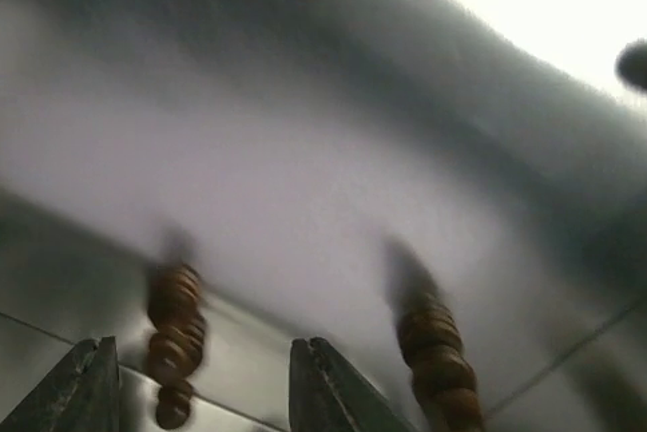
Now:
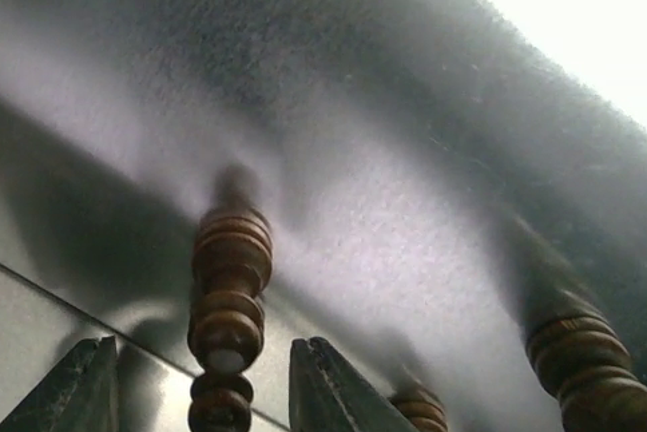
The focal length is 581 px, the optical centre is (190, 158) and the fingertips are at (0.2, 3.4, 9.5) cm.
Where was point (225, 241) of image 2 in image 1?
[167, 289]
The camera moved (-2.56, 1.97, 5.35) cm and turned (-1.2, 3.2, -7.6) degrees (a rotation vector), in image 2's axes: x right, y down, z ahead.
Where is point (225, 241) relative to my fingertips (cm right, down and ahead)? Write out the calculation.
Match in image 1: (167, 289)
Lens distortion: small
Corrected for the turn = (167, 289) rotated by (1.2, -3.2, 7.6) degrees = (118, 271)
Disparity in x = 118 - 225 = -107 px
Pixels from centre = 118 - 190 = -72 px
Depth = (focal length * move right - pixels from centre * move ahead) / disparity = (581 * (-2.56) - (-72) * 5.35) / (-107) = (-1487.36 - (-385.2)) / (-107) = -1102.16 / (-107) = 10.3 cm
Right of the camera = (x - centre x) * depth / focal length = (225 - 190) * 10.3 / 581 = 0.6 cm
Down from the camera = (y - centre y) * depth / focal length = (241 - 158) * 10.3 / 581 = 1.5 cm
Offset = (right, down, depth) - fingertips = (0.6, 1.5, 10.3) - (0.2, 3.4, 9.5) = (0.4, -1.9, 0.8) cm
Between the fingers? no
